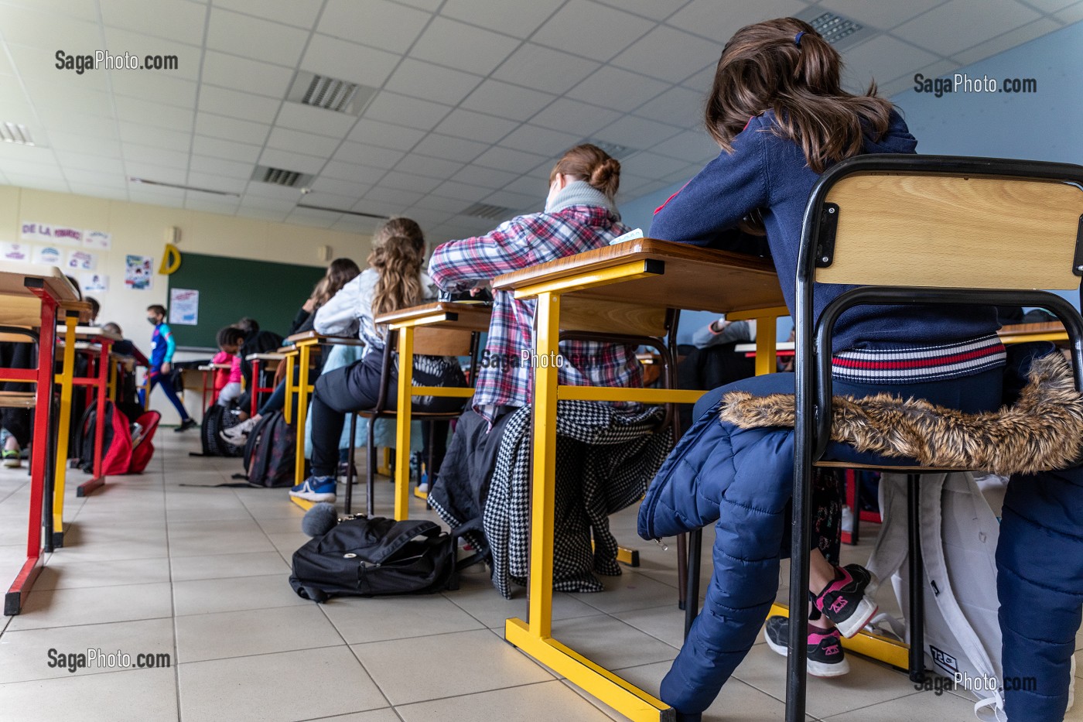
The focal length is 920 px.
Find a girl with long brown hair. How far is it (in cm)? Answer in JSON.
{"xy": [873, 343], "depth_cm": 124.8}
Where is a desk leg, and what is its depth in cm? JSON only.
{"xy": [543, 549], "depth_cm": 169.3}
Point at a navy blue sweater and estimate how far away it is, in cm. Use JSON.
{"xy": [783, 211], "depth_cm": 132.4}
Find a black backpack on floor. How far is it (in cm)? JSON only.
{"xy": [378, 560], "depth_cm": 201.8}
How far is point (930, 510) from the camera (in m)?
1.621
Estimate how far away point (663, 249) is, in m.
1.412
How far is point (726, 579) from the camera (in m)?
1.241
